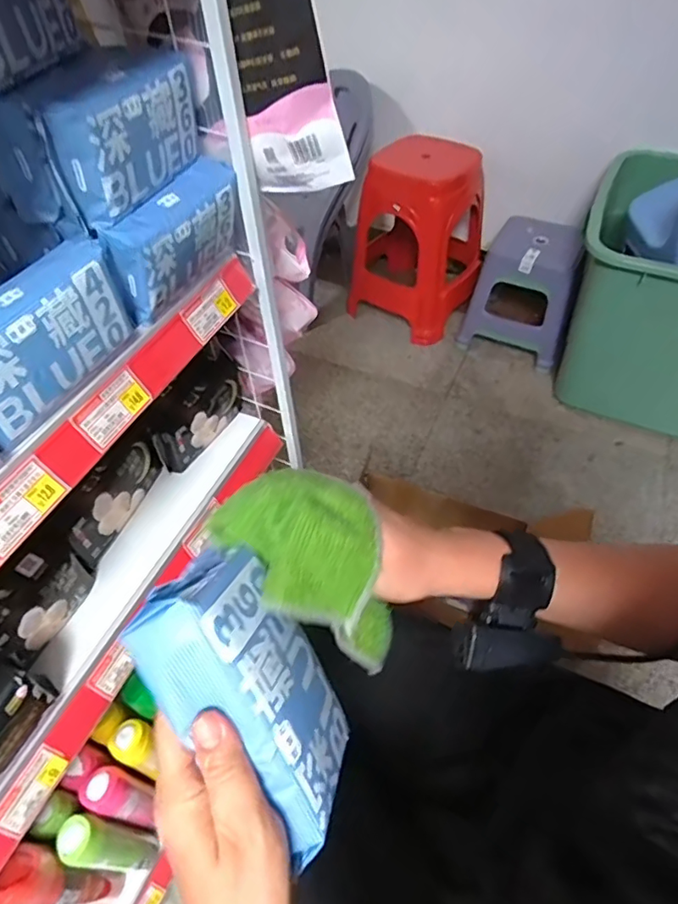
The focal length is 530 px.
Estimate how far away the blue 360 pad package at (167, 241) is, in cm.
50.0
